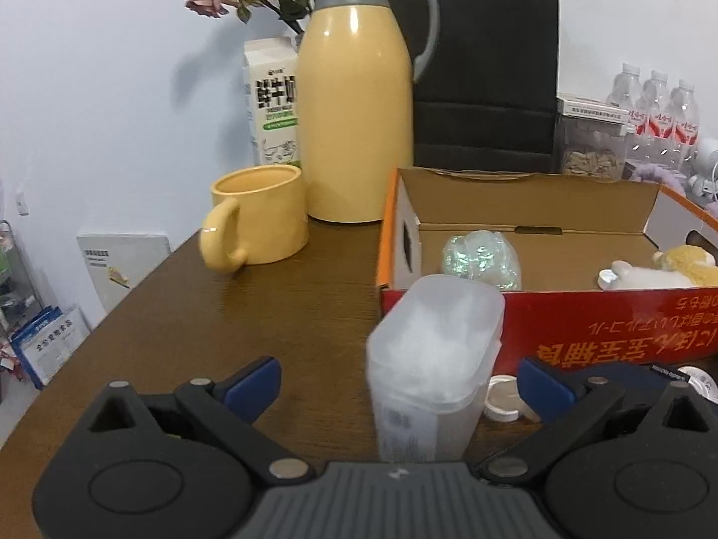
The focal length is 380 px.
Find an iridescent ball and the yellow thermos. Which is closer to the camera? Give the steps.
Iridescent ball: pixel (481, 259), depth ≈ 25.9 cm
Yellow thermos: pixel (357, 122), depth ≈ 37.5 cm
Comparison: 25.9 < 37.5
Closer: iridescent ball
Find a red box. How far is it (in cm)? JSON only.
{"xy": [627, 329], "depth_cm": 19.2}
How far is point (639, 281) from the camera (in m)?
0.229
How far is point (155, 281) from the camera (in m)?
0.325
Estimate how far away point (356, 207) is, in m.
0.415
